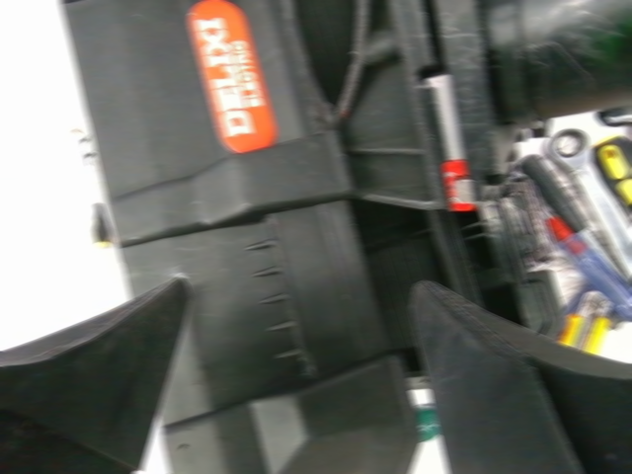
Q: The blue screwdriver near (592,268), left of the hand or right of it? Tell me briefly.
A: Right, as far as I can tell.
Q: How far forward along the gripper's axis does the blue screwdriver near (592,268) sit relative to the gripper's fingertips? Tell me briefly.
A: About 11.1 centimeters.
